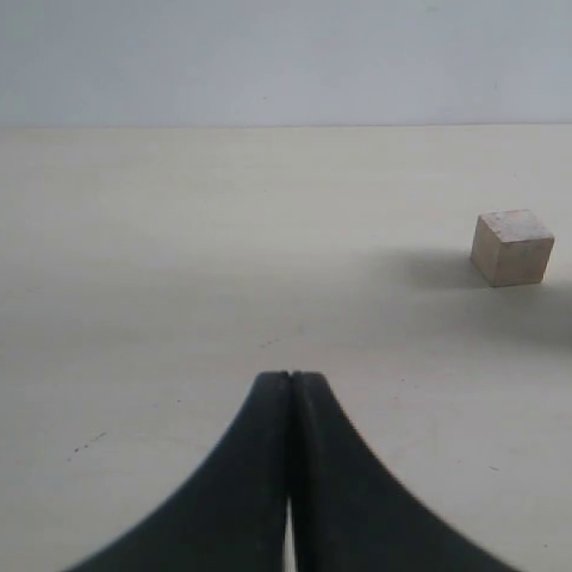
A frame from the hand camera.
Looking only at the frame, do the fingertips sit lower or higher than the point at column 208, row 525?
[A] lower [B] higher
[B]
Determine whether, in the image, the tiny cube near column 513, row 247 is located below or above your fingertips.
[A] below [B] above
[B]
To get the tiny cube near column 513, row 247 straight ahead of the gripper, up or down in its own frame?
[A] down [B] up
[A]
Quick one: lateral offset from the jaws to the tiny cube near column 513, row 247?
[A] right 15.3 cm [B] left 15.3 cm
[A]
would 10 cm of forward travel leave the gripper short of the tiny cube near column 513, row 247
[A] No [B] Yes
[B]
